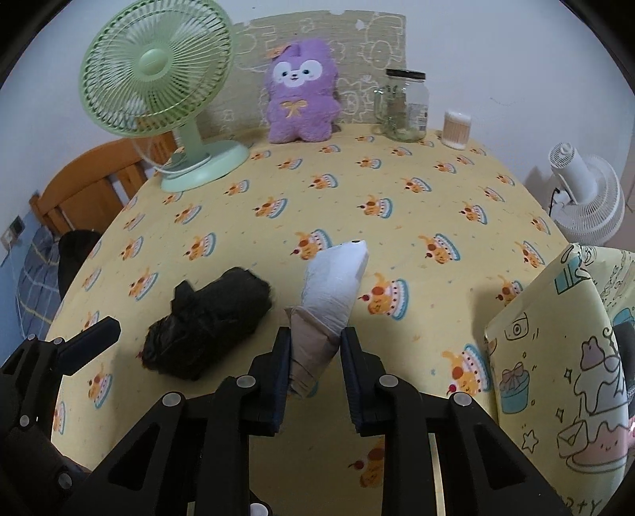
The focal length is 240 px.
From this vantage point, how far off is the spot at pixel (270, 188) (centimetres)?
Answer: I'd say 29.6cm.
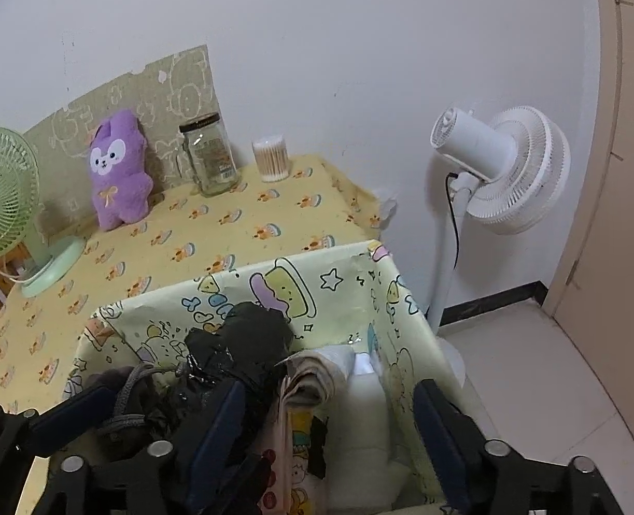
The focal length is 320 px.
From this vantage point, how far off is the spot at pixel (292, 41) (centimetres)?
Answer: I'd say 51.5cm.
